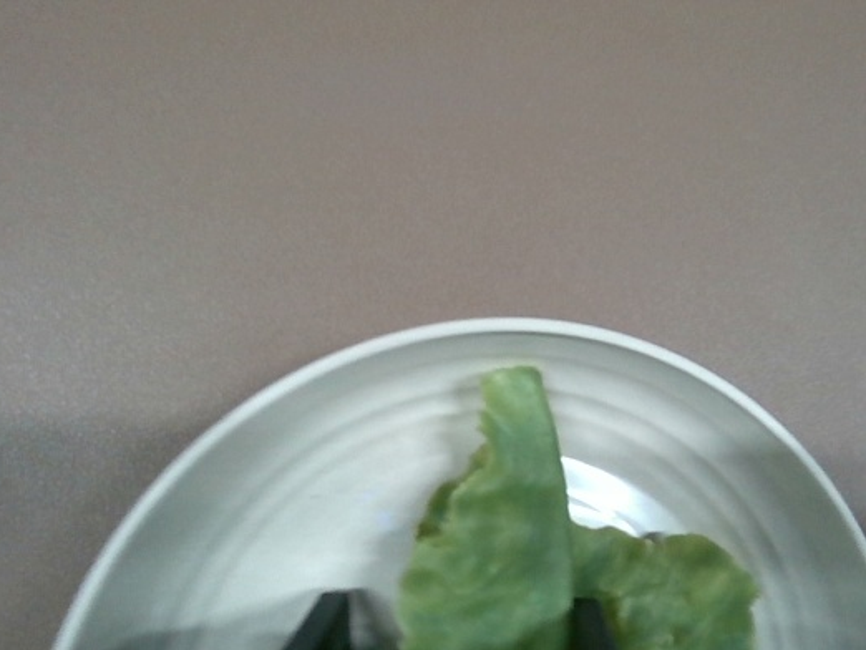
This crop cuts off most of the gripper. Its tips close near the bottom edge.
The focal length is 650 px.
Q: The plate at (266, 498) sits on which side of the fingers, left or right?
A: left
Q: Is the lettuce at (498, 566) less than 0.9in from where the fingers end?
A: Nope.
